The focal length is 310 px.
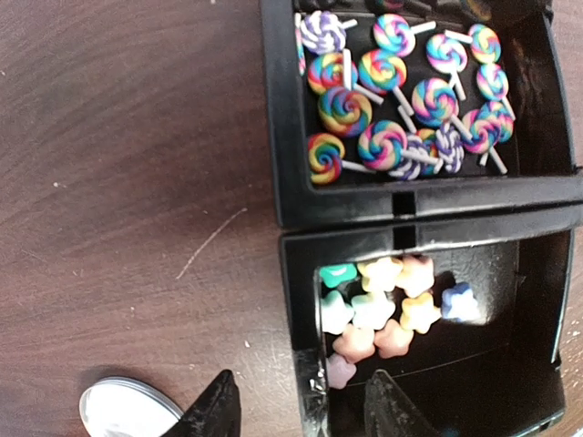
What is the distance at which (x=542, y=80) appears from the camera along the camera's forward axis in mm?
128

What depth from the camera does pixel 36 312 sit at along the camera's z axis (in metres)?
0.16

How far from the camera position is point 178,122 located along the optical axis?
149 mm

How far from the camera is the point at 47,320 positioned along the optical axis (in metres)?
0.16

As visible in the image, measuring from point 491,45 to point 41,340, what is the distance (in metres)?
0.37

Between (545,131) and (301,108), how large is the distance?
0.16 m

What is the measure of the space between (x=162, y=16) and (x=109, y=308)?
0.18 metres

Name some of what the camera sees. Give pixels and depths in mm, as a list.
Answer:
- bins (284, 137): 77 mm
- lid (123, 410): 166 mm
- star-shaped candies (373, 309): 153 mm
- table (137, 183): 151 mm
- lollipops (344, 112): 140 mm

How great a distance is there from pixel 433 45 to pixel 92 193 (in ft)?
0.70

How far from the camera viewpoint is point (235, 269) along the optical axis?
161 millimetres

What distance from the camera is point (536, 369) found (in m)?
0.14

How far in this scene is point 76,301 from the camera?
15.7 cm

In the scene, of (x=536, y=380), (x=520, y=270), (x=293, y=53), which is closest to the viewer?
(x=293, y=53)

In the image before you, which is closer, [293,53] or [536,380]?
[293,53]

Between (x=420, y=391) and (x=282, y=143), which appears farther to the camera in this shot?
(x=420, y=391)

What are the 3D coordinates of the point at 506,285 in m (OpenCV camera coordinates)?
(0.140, 0.039, 0.173)

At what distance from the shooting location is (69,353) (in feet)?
0.53

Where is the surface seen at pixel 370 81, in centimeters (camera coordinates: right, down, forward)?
(3.7, -7.6, 14.4)
